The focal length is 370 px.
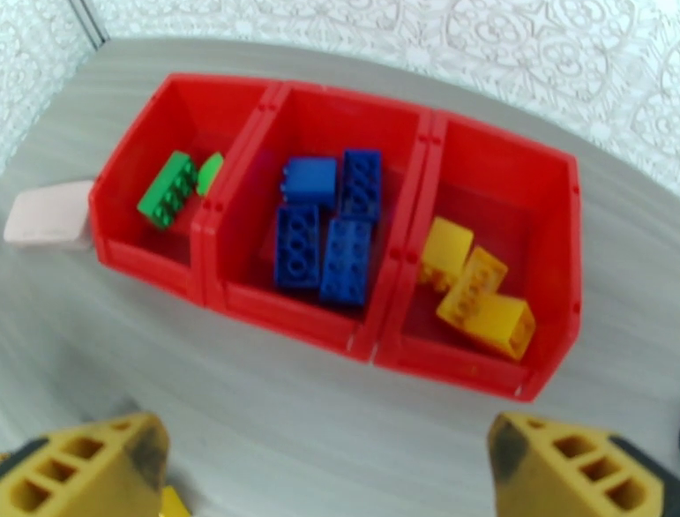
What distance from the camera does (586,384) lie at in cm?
24.1

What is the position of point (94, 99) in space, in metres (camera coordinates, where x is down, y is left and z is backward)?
(-0.231, 0.354, -0.401)

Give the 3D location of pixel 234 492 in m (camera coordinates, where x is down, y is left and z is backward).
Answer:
(0.176, 0.079, -0.225)

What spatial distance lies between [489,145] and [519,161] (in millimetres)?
29

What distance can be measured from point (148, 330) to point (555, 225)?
33.5 centimetres

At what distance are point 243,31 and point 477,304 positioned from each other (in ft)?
1.50

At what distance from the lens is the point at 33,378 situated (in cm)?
25.6

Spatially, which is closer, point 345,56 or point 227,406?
point 227,406

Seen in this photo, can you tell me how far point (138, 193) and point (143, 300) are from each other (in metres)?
0.09

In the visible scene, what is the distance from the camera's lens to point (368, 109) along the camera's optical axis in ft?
0.86

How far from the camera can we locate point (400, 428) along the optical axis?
24.2cm

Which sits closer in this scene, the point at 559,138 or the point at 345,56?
the point at 559,138

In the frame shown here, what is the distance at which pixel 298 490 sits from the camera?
227mm

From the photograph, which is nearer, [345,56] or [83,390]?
[83,390]

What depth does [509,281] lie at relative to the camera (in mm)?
277

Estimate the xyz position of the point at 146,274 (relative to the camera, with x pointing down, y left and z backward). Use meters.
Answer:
(0.013, 0.150, -0.258)

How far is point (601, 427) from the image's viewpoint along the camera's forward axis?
22.4 centimetres

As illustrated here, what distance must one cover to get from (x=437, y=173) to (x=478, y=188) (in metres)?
0.10

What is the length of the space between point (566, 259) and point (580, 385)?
0.395 feet

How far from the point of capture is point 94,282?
29.3cm

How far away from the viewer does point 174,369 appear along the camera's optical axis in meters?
0.26

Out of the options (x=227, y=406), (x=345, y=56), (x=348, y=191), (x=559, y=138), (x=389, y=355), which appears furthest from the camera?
(x=345, y=56)

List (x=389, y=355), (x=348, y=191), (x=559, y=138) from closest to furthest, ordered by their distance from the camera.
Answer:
(x=389, y=355) < (x=348, y=191) < (x=559, y=138)
